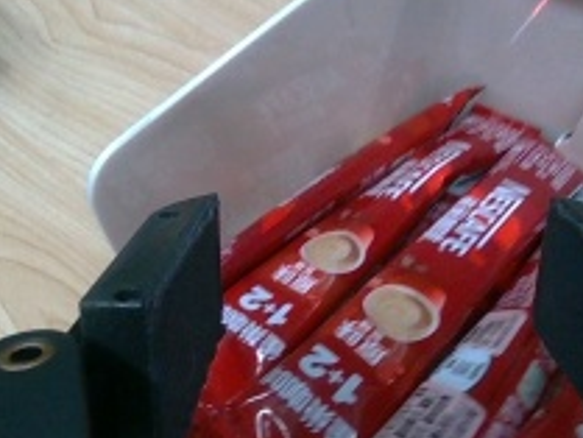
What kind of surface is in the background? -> Light wood-grain surface
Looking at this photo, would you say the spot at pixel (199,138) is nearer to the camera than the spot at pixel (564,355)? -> No
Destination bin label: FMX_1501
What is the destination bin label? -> FMX_1501
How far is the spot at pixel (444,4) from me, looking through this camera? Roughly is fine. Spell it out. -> One hundred seventy-seven millimetres
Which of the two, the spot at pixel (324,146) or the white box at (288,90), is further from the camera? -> The spot at pixel (324,146)
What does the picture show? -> A black gripper is reaching toward red Nescafé 1+2 coffee sachets in a white container on a light wood-grain surface.
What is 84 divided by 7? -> 12
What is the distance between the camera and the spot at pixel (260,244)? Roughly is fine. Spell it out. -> One hundred forty-nine millimetres
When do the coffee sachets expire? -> I can't tell the expiry date from this photo.
